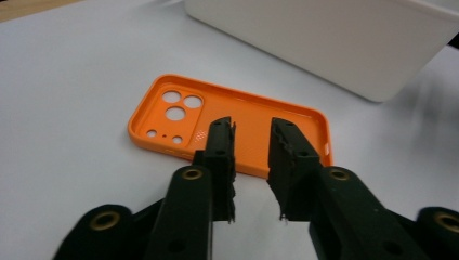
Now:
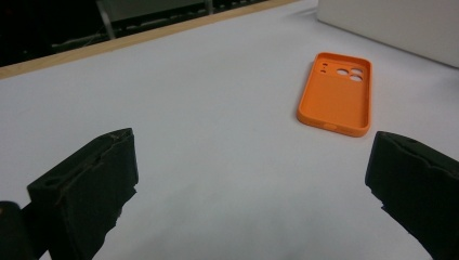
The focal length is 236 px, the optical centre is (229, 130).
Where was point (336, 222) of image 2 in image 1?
out of view
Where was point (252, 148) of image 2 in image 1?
out of view
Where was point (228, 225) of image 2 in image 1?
out of view
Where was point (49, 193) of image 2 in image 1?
on the gripper
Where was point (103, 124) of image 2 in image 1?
out of view
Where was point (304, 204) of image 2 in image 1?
out of view
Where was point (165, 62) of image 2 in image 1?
out of view
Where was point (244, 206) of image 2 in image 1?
out of view
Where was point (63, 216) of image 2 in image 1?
on the gripper
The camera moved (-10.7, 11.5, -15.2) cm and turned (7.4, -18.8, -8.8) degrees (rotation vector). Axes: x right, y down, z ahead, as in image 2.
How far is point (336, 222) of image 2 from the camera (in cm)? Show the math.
Match in image 1: out of view, so can't triangulate
Depth ~ 17.9 cm
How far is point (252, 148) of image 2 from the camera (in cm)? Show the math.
Match in image 1: out of view, so can't triangulate
Depth ~ 23.3 cm
